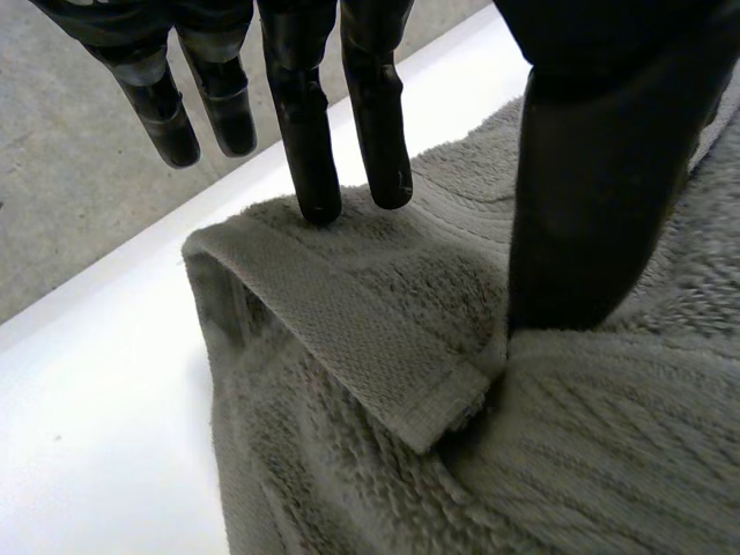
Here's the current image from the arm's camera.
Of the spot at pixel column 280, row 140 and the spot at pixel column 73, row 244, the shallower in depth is the spot at pixel column 73, row 244.
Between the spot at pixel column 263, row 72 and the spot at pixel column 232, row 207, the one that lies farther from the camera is the spot at pixel column 263, row 72.
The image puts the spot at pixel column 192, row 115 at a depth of 56.7 cm.
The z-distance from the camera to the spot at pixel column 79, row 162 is 50.4 cm.
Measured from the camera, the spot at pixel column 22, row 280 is 49.0 cm away.
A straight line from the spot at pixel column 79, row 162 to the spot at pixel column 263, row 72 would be 25.6 cm long.
